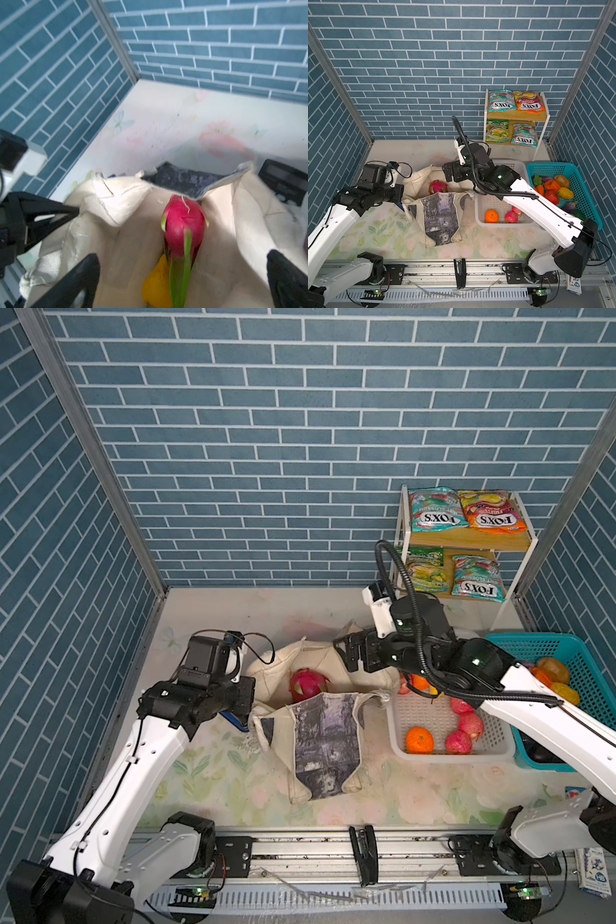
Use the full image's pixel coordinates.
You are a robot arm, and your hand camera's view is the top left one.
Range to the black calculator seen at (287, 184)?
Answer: Approximately 12.9 in
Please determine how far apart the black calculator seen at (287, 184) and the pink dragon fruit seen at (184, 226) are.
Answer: Approximately 9.3 in
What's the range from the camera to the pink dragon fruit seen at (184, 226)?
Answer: Approximately 12.1 in
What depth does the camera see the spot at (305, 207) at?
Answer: Approximately 9.3 in
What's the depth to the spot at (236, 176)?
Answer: Approximately 7.5 in
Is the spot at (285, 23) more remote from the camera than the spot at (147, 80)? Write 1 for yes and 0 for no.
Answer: 0
